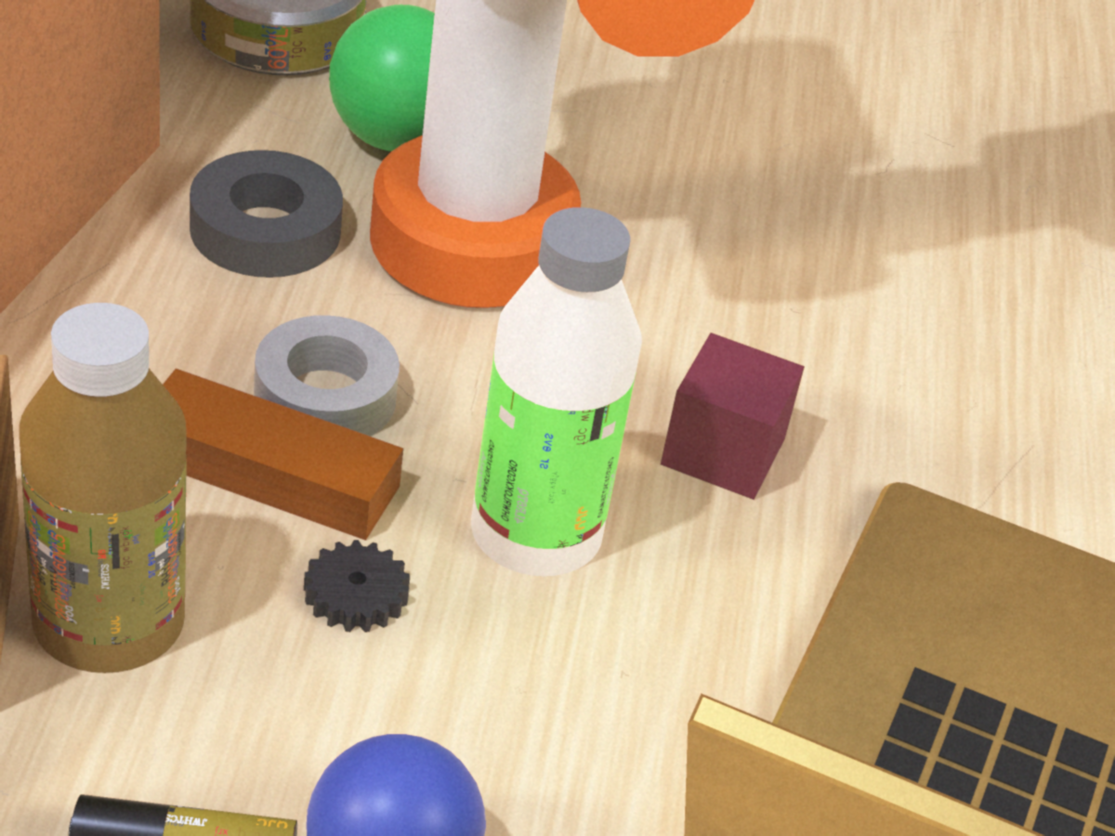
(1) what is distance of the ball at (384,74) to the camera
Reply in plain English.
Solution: From the look of it, the ball at (384,74) is 36.5 inches from the camera.
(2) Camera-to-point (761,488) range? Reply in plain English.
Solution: The range from the camera to point (761,488) is 33.1 inches.
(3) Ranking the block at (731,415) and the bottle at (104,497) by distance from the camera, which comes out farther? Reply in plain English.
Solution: In terms of distance to the camera, between the block at (731,415) and the bottle at (104,497) the larger belongs to the block.
